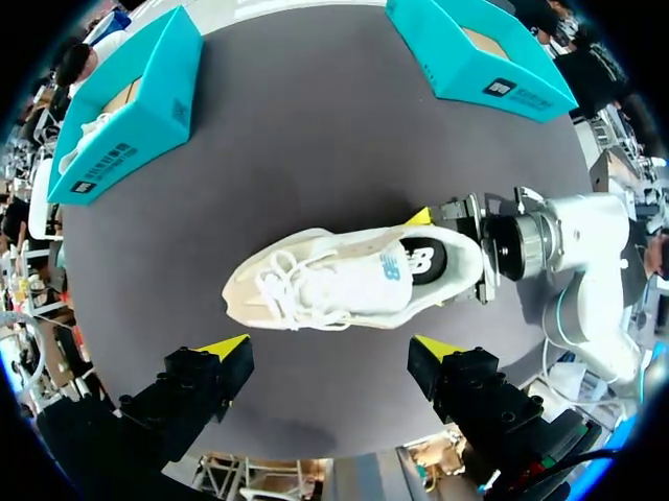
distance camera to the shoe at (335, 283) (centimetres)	19.3
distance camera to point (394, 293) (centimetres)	19.0
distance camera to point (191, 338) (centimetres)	28.9
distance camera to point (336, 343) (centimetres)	29.4
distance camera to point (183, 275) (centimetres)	28.1
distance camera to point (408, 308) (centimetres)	19.8
